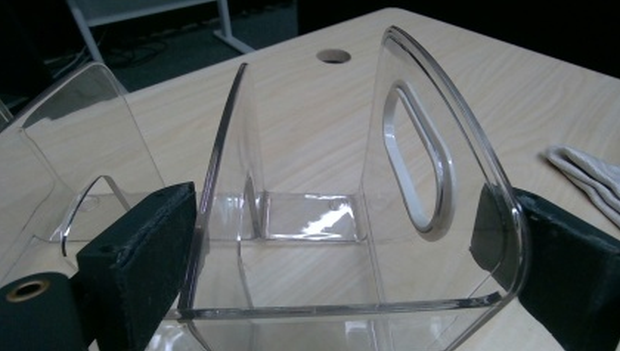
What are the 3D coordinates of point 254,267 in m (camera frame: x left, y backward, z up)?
(0.038, -0.220, -0.064)

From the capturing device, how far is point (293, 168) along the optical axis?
29.1 cm

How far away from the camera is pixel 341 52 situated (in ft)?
1.547

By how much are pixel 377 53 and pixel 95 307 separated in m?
0.479

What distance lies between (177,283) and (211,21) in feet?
7.795

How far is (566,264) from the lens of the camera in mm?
68

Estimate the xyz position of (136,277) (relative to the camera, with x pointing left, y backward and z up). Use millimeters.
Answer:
(33, -61, -20)

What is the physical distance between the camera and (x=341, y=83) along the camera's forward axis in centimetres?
40.5

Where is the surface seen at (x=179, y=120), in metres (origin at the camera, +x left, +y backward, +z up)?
(0.140, -0.341, 0.059)

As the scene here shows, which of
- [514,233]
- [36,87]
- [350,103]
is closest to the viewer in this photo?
[514,233]

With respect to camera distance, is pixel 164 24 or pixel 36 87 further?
pixel 164 24

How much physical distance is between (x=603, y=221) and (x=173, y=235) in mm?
322

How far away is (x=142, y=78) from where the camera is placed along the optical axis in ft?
5.485

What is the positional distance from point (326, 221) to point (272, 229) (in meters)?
0.043

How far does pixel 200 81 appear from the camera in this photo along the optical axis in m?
0.399

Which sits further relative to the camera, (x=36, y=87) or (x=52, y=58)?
(x=52, y=58)

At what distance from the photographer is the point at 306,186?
27.6 centimetres

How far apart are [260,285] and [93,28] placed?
2037 millimetres

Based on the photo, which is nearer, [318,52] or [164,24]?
[318,52]

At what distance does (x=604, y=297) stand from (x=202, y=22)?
2380 mm

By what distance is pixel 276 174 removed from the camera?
0.286m

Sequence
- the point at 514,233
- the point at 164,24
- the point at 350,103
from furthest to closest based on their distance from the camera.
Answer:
the point at 164,24
the point at 350,103
the point at 514,233

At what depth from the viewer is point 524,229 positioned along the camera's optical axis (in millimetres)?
75
